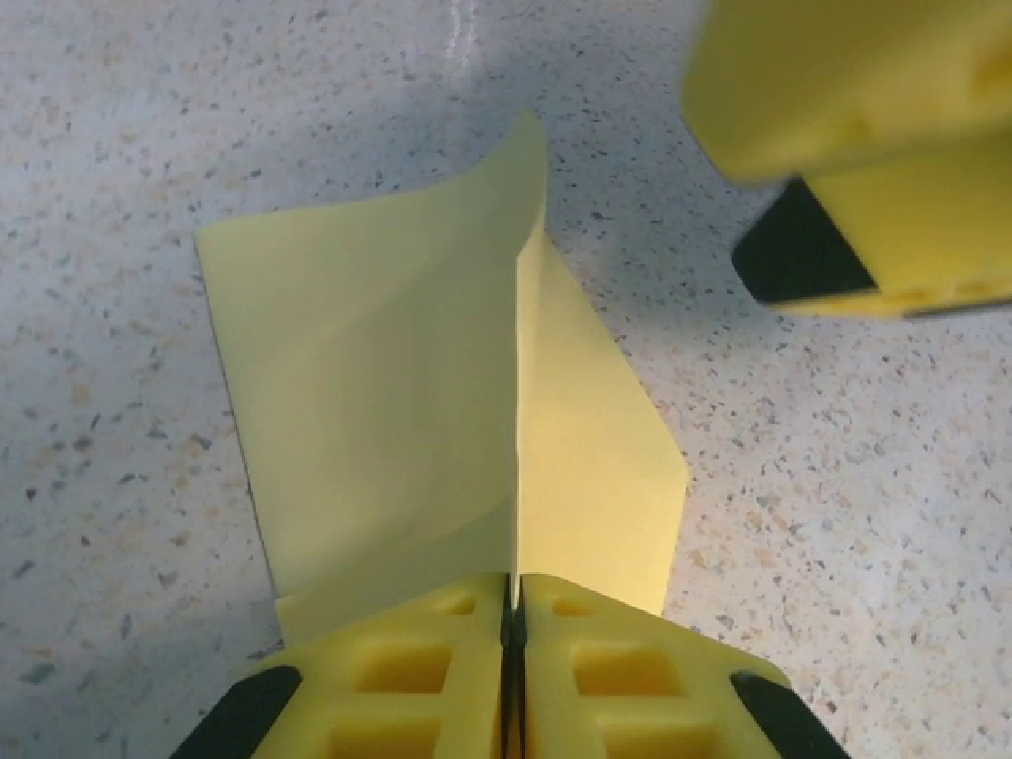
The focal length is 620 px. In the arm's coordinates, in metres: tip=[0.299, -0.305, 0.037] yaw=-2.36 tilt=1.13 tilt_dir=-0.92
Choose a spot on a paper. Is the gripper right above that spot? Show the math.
Paper: pixel (445, 418)
Spot straight below the gripper: (478, 647)
Offset right in the image ~ -0.010 m
Offset up in the image ~ 0.048 m
Image right, in the arm's axes = (cos(yaw), sin(yaw)) = (cos(-2.36), sin(-2.36)) = (-0.710, -0.704)
Image up, in the arm's axes = (-sin(yaw), cos(yaw)) = (0.704, -0.710)
Move = offset right * image right + offset up * image up = -0.010 * (-0.710, -0.704) + 0.048 * (0.704, -0.710) = (0.041, -0.027) m
New position = tip + move = (0.299, -0.305) + (0.041, -0.027) = (0.340, -0.332) m
Distance to move = sqrt(0.041**2 + (-0.027)**2) = 0.049 m
Lined up (within 0.02 m)? 0.049 >= 0.02, so no
